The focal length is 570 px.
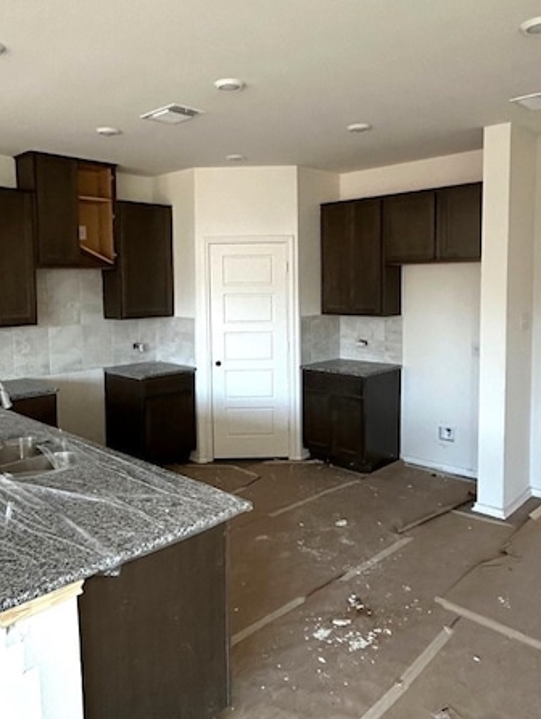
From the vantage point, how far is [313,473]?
15.6ft

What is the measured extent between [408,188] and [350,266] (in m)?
0.81

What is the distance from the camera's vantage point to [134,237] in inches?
186

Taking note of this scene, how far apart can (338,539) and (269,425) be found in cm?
165

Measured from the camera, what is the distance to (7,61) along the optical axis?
2.35 meters

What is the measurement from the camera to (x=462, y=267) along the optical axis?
4.59 metres

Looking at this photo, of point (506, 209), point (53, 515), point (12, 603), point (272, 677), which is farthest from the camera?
point (506, 209)

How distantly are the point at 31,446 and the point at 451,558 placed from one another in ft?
7.81

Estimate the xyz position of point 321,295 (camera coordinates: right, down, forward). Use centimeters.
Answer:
(45, -60, 515)

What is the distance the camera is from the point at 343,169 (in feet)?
16.7

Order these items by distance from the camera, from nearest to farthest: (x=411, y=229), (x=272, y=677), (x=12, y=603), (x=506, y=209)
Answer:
1. (x=12, y=603)
2. (x=272, y=677)
3. (x=506, y=209)
4. (x=411, y=229)

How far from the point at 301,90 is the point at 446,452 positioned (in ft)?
10.6

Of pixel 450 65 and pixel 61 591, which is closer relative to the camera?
pixel 61 591

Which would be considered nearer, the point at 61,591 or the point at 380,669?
the point at 61,591

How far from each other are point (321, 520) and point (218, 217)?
259cm

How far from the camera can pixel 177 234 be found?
16.3 feet

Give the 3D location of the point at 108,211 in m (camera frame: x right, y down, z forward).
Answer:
(-1.32, -1.21, 4.46)

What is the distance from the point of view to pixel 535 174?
3904mm

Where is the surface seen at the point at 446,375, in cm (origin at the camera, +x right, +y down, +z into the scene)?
(144, 11, 479)

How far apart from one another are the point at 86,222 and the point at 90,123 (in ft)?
4.26

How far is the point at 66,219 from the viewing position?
162 inches

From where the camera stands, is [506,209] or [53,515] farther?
[506,209]

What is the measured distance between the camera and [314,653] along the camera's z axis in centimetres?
251
